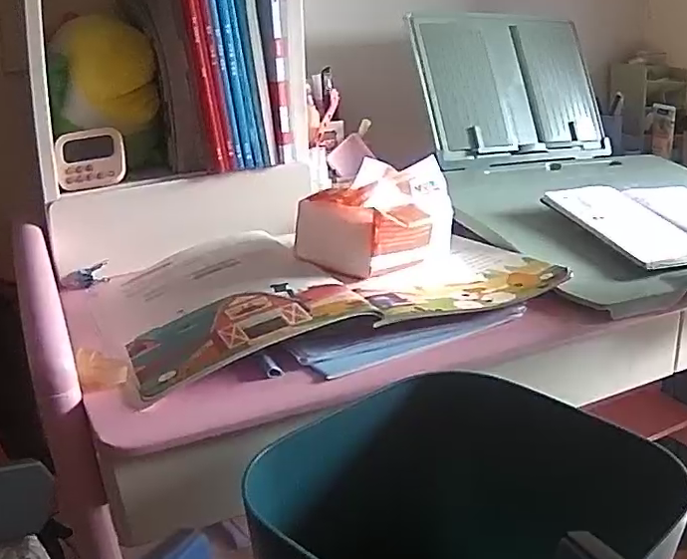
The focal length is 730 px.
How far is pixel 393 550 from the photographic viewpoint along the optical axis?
21.64 inches

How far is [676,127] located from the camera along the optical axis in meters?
1.261

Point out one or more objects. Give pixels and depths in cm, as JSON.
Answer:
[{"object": "dark teal bin", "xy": [461, 489], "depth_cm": 54.6}, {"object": "pink desk", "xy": [243, 406], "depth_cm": 51.3}]

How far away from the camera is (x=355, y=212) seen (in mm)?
653

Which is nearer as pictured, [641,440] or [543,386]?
[641,440]

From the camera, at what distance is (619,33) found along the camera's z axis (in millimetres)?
1272

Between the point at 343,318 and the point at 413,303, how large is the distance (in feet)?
0.258

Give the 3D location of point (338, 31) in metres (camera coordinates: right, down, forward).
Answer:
(-0.011, -0.362, 1.040)

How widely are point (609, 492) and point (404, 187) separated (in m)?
0.347

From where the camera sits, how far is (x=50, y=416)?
0.518m

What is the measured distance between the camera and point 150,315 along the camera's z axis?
2.096 feet

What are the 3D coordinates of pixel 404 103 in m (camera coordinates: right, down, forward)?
(0.087, -0.259, 1.066)

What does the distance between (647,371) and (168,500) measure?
19.03 inches

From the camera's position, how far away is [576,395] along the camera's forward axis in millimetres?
666

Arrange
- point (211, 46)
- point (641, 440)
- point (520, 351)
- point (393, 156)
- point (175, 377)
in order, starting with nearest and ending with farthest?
point (641, 440) < point (175, 377) < point (520, 351) < point (211, 46) < point (393, 156)

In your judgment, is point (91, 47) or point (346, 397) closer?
point (346, 397)

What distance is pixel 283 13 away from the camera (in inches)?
31.91

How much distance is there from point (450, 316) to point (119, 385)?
0.273m
